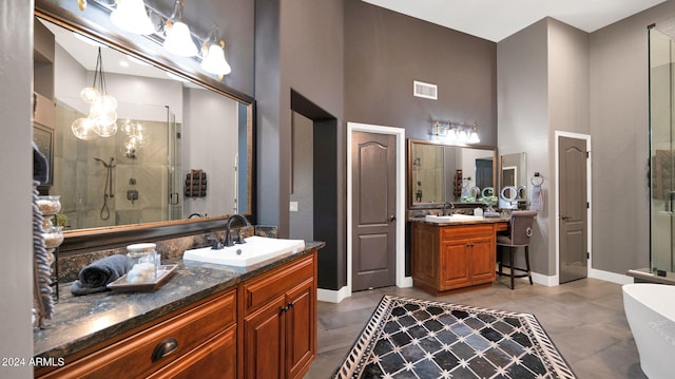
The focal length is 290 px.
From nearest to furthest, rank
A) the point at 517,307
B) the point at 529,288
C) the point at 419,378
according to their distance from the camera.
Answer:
1. the point at 419,378
2. the point at 517,307
3. the point at 529,288

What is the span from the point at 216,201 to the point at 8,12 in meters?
1.51

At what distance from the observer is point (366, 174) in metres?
3.74

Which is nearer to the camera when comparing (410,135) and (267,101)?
(267,101)

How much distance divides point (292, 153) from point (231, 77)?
5.27ft

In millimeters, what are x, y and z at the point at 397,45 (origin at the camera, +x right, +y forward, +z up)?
(815, 3953, 1961)

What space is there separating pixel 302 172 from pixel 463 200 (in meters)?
2.44

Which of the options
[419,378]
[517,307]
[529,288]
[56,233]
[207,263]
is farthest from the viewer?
[529,288]

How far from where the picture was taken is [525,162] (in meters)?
4.24

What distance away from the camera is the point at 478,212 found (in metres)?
4.19

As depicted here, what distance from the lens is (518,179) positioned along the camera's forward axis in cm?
432

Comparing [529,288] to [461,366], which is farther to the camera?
[529,288]

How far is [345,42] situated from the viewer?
11.9 ft

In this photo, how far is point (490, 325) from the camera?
2.73 meters

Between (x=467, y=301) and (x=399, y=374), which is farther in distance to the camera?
(x=467, y=301)

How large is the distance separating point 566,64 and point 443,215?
2.83 m

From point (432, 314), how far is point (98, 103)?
3.17 m

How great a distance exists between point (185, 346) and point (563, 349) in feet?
9.22

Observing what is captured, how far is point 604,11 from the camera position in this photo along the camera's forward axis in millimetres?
3887

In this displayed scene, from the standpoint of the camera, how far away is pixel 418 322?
2807 mm

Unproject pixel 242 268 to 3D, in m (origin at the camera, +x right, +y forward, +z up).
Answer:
(-0.44, 1.34, -0.37)

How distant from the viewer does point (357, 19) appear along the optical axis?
12.1 feet

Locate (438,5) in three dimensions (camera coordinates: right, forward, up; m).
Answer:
(1.33, 3.82, 2.42)
